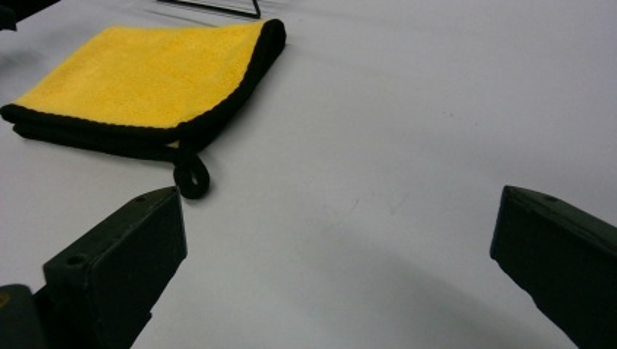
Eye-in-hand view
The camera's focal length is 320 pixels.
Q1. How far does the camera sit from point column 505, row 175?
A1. It's roughly 15.7 centimetres from the lens.

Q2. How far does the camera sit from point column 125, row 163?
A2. It's roughly 22.3 centimetres from the lens.

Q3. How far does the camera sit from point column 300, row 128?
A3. It's roughly 20.8 centimetres from the lens.

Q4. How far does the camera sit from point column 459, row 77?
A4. It's roughly 20.6 centimetres from the lens.

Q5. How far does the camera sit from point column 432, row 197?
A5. It's roughly 15.8 centimetres from the lens.

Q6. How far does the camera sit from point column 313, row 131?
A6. It's roughly 20.4 centimetres from the lens.

